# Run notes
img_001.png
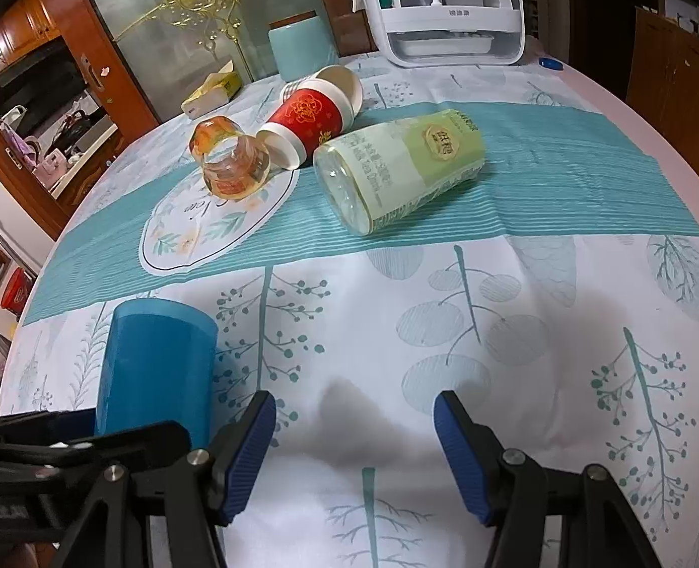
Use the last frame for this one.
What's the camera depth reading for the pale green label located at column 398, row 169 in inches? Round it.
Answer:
Approx. 7 inches
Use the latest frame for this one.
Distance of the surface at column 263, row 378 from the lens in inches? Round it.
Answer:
Approx. 7 inches
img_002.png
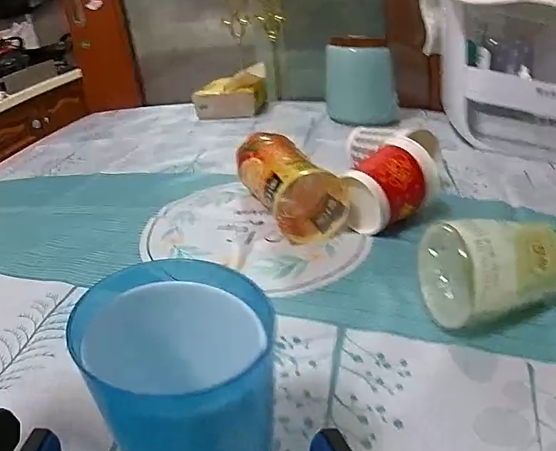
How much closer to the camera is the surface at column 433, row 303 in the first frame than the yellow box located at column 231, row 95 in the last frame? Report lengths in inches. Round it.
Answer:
21 inches
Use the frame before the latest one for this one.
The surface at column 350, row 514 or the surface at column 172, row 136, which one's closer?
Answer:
The surface at column 350, row 514
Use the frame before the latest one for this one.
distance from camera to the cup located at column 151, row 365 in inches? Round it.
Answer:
Approx. 5 inches
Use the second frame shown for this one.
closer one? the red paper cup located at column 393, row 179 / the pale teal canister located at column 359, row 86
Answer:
The red paper cup
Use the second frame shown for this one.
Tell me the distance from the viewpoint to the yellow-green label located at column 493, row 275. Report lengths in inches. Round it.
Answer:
Approx. 9 inches
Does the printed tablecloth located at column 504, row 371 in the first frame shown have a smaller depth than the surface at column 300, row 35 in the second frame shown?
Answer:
Yes
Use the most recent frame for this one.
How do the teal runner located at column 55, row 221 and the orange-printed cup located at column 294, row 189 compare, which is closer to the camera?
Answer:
The orange-printed cup
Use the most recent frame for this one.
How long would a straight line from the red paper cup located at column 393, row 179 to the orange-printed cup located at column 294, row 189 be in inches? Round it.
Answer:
Approx. 3 inches
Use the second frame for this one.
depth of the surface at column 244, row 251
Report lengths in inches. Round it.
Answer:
Approx. 14 inches
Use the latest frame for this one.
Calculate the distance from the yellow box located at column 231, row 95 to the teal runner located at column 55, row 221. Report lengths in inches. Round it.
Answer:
Approx. 15 inches
